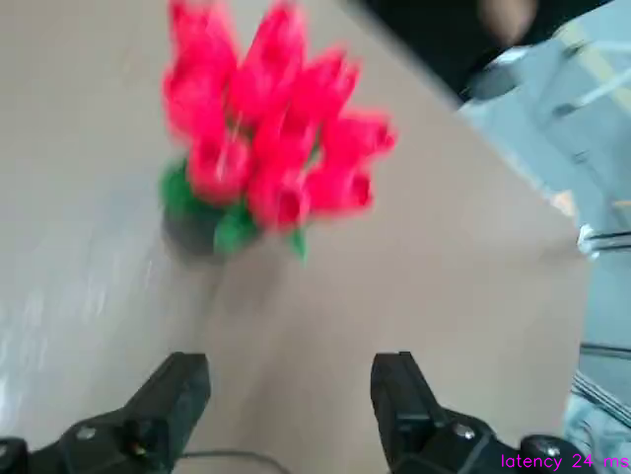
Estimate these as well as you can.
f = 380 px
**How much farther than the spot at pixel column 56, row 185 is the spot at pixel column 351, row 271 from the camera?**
5.9 inches

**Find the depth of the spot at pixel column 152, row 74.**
19.4 inches

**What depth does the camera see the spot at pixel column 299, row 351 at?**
20.6 inches

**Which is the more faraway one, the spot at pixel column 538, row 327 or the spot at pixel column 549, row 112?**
the spot at pixel column 549, row 112

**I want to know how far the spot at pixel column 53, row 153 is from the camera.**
17.0 inches

